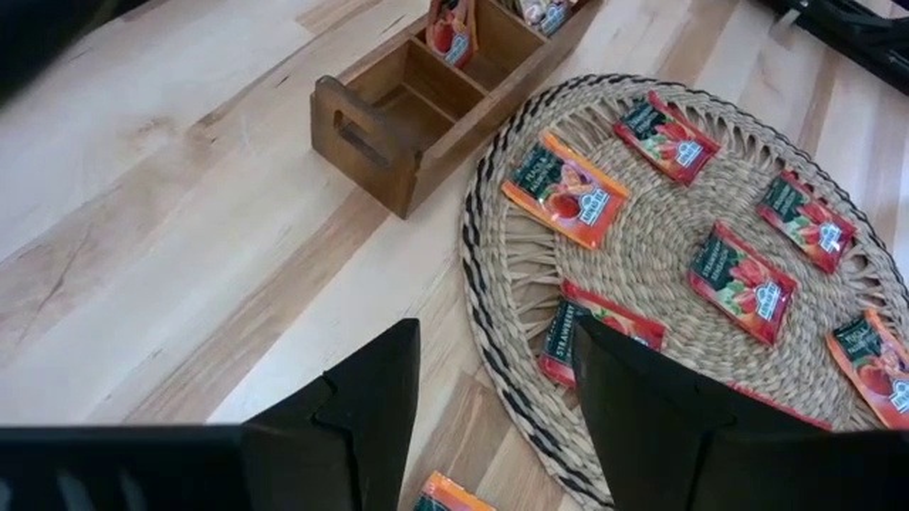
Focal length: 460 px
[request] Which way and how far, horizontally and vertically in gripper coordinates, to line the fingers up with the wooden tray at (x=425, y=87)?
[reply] The gripper should go 3 centimeters to the left and 6 centimeters up.
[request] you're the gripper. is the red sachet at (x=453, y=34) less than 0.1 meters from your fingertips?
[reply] nope
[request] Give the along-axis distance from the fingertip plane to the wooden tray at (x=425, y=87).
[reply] Estimated 24 centimeters.
